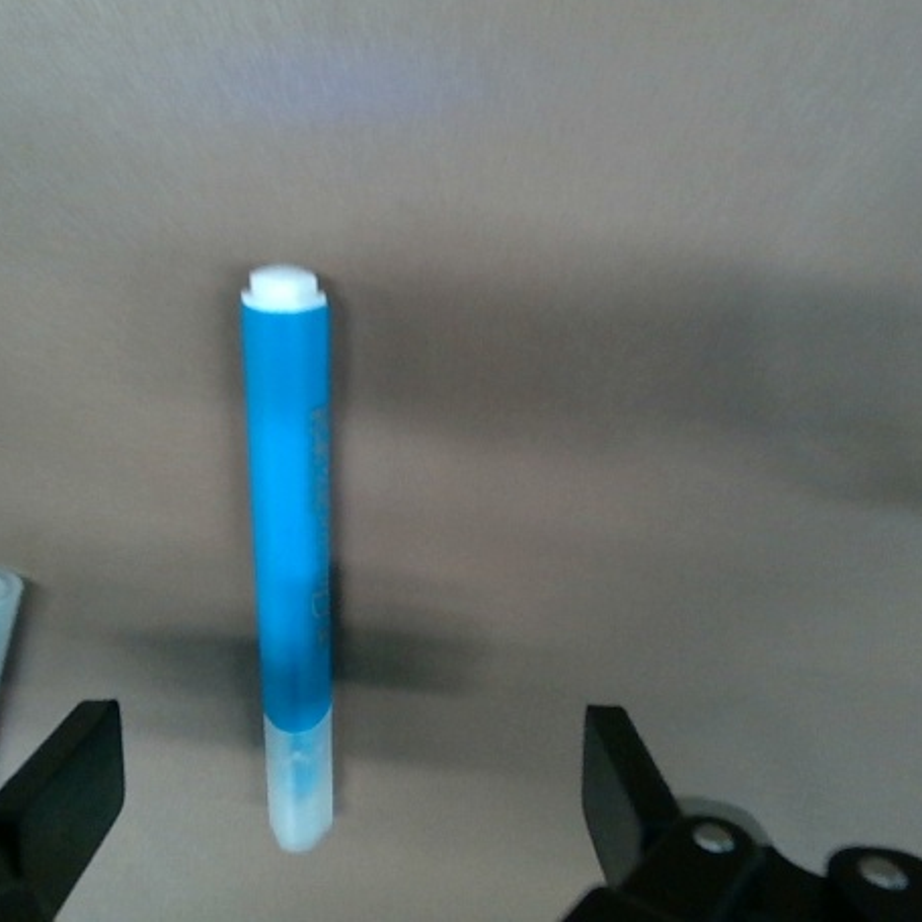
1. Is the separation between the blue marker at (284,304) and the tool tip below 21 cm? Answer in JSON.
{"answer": true}
